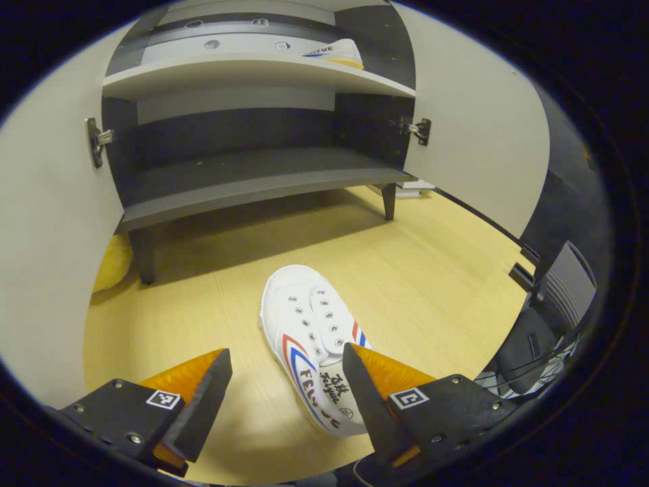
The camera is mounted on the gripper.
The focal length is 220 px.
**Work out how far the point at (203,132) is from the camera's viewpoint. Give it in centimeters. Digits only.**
33.0

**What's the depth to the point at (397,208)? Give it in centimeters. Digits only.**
50.3

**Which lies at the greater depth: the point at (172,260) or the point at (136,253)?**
point at (172,260)

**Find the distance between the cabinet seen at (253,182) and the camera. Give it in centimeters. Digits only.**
25.3

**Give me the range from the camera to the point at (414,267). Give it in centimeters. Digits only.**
33.4

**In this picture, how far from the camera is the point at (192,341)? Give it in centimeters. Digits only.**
17.9

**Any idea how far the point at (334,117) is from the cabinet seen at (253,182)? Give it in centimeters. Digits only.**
36.7

